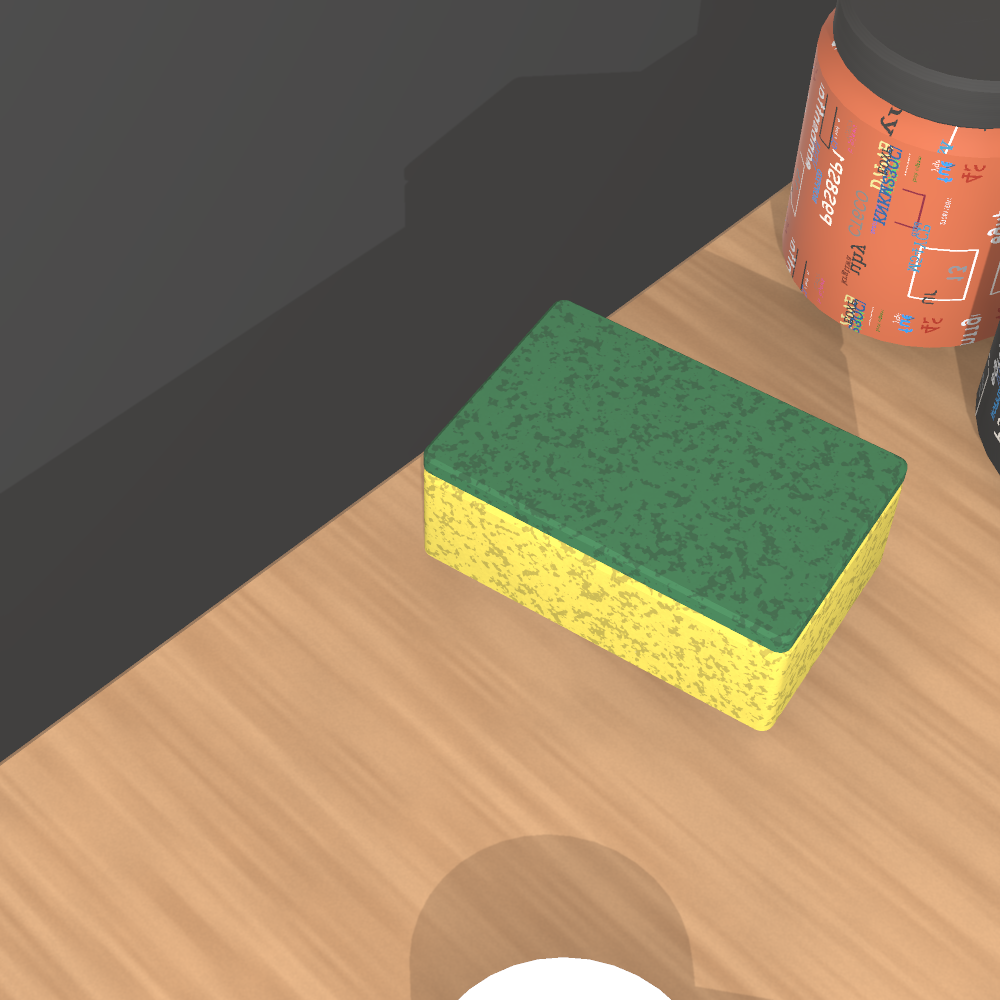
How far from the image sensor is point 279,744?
1.545ft

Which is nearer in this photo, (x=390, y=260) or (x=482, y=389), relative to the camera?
(x=482, y=389)

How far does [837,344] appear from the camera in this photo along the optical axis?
556 millimetres

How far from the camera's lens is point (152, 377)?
0.637 m

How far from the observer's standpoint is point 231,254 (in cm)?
63.0

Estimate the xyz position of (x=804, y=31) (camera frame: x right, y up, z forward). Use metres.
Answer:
(0.126, 0.194, 0.825)

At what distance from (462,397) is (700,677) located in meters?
0.337

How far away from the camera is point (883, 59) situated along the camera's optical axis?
1.605ft

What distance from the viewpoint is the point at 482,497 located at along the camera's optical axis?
1.551 feet

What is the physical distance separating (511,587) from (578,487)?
37mm

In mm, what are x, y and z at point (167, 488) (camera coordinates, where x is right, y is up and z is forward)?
(-113, 4, 679)

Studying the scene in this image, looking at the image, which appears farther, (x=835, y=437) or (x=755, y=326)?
(x=755, y=326)

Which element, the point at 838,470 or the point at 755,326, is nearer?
the point at 838,470

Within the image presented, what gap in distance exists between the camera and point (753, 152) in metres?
0.855

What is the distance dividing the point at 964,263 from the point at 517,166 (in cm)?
23.9

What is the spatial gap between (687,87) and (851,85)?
0.282m

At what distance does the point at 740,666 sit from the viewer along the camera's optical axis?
0.460 m
